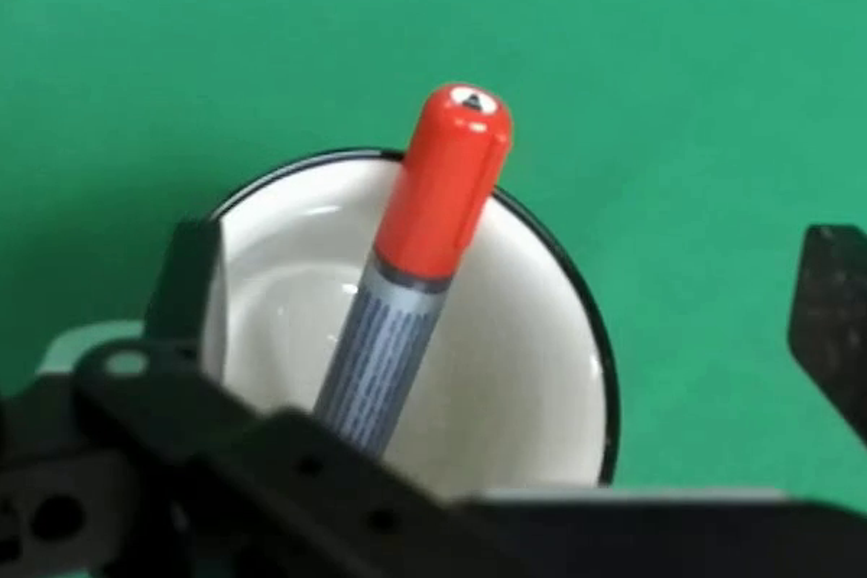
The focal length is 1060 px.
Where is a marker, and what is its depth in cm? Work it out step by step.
Pixel: (450, 164)
Edge pixels: (371, 251), (449, 281)
Size in the image = √((449 − 371)² + (281 − 251)²) = 84 px
Physical size ≈ 1.6 cm
Depth = focal length × physical size ÷ size in the image = 1060 × 1.6 ÷ 84 = 20.2 cm
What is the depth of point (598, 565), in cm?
8.7
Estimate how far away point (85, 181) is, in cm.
28.7
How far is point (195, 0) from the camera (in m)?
0.308
